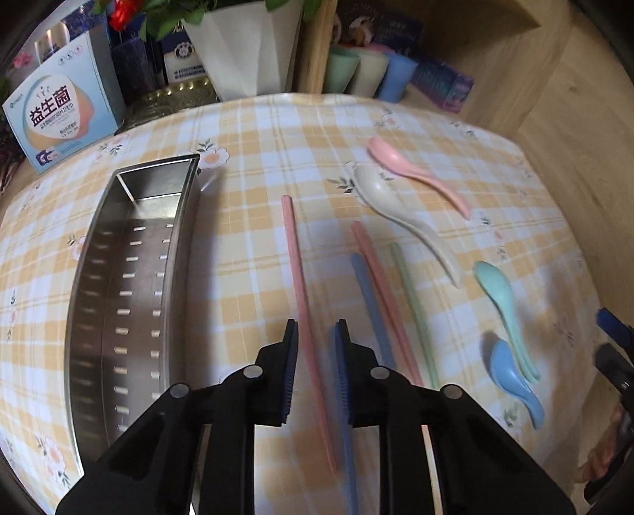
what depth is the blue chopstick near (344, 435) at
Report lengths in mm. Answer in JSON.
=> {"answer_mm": 133}
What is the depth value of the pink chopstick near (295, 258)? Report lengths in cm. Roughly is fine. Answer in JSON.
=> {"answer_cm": 19}
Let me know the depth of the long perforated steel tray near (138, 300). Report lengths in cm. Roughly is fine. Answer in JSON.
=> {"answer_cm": 15}
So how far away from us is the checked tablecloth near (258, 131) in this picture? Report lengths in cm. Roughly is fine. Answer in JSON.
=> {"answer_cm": 26}
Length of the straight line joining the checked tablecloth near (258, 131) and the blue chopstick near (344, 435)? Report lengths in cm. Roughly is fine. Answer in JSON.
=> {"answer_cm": 32}
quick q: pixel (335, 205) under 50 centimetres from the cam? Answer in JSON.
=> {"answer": true}
